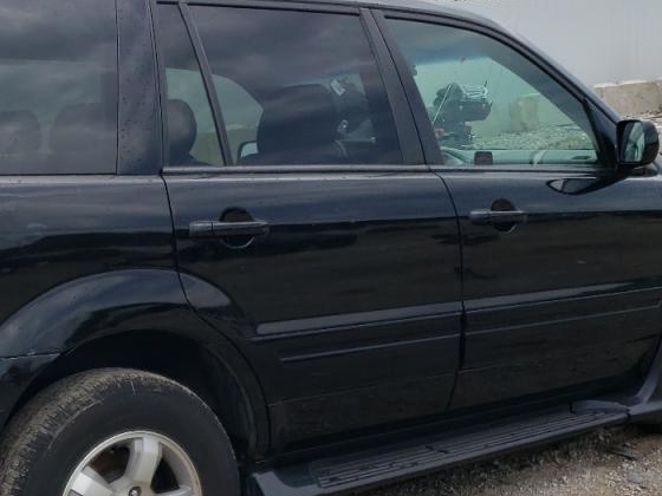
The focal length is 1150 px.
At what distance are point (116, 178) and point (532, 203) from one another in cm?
158

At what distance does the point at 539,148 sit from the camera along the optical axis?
4.19m

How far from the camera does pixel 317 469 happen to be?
3458 mm

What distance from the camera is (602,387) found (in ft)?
14.5

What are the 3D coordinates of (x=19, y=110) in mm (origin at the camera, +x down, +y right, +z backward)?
(-353, -790, -2859)

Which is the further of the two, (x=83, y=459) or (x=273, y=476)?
(x=273, y=476)

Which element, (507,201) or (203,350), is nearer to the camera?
(203,350)

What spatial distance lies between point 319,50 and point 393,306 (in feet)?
2.71

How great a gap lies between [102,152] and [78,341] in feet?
1.69

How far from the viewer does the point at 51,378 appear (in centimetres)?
286

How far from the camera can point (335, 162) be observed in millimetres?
3504

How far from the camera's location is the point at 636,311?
437cm

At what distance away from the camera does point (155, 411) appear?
2906 mm

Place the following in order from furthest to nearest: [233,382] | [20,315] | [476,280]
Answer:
[476,280], [233,382], [20,315]

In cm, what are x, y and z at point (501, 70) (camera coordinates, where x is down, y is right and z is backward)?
(-62, 59, -420)

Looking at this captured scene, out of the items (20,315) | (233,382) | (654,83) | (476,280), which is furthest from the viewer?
(654,83)

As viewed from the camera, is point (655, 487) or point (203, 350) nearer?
point (203, 350)

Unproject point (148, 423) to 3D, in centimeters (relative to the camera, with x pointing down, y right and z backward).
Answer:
(45, -47, -289)

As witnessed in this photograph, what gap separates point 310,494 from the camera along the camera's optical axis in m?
3.32

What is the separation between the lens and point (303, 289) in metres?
3.28

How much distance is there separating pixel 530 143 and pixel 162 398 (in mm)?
1838

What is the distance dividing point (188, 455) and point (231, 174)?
791mm

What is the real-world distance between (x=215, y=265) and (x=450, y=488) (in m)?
1.63
